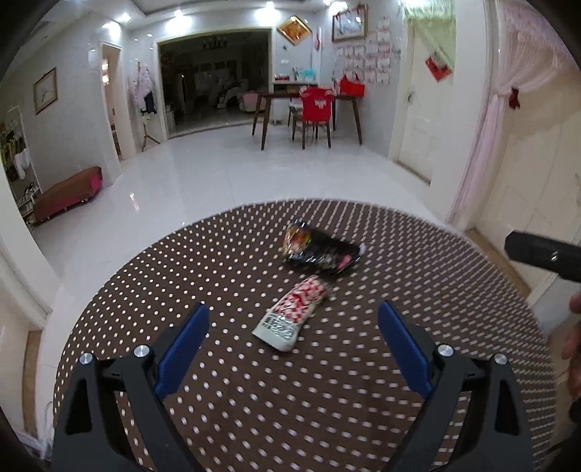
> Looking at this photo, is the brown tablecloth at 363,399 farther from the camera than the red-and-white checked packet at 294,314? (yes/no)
no
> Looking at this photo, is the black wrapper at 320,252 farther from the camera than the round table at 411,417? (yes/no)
yes
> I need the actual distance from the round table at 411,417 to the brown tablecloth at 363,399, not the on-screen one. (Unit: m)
around 0.041 m
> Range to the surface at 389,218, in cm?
around 27.8 cm
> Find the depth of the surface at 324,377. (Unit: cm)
around 13.6 cm
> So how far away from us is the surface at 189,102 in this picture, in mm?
around 3765 mm
